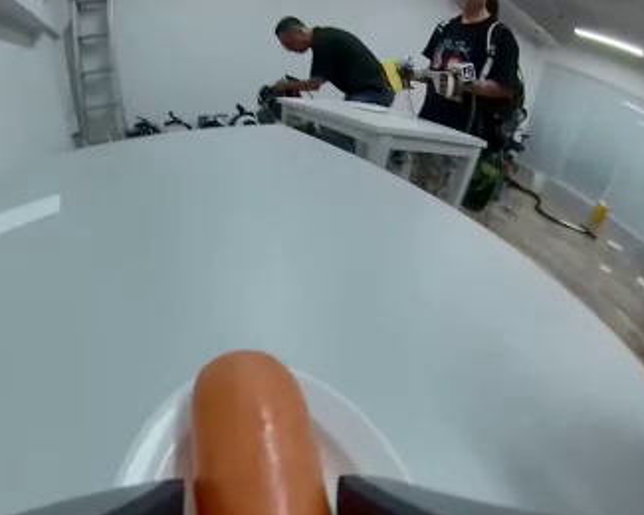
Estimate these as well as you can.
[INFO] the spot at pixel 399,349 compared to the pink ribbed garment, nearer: Not in this picture.
